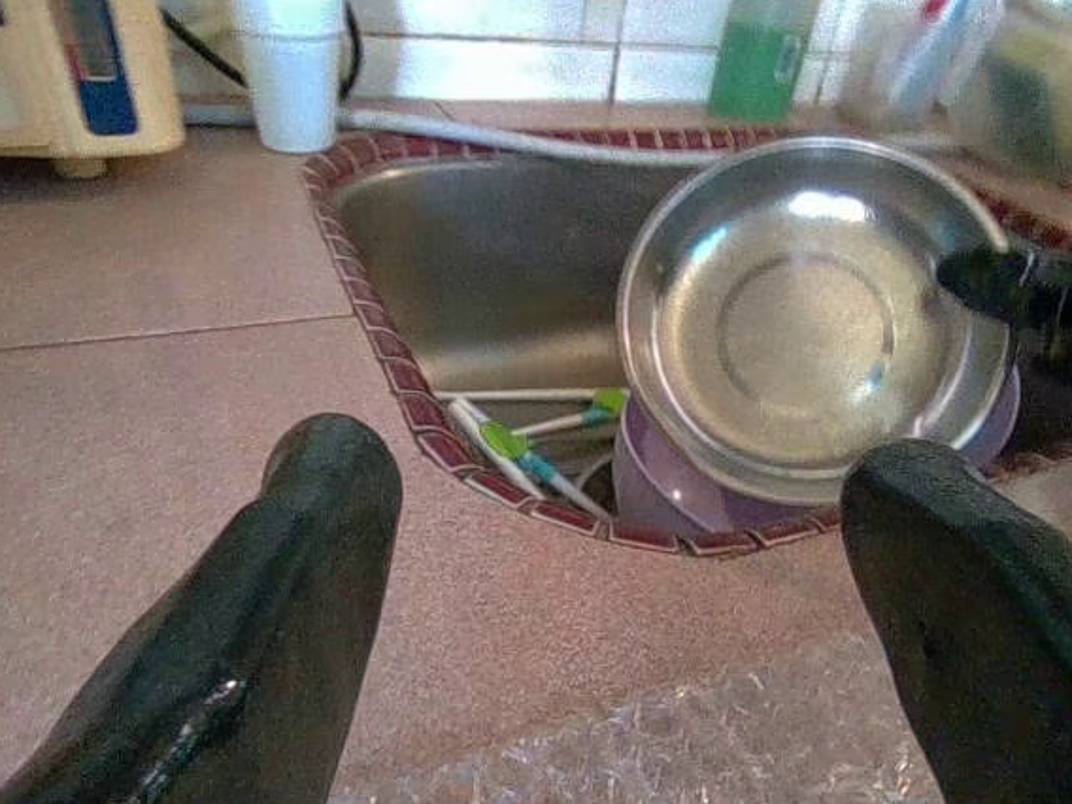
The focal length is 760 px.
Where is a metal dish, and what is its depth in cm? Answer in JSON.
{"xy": [791, 333], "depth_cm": 34.8}
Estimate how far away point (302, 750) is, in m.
0.069
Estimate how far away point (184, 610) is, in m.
0.062
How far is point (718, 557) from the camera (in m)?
0.203
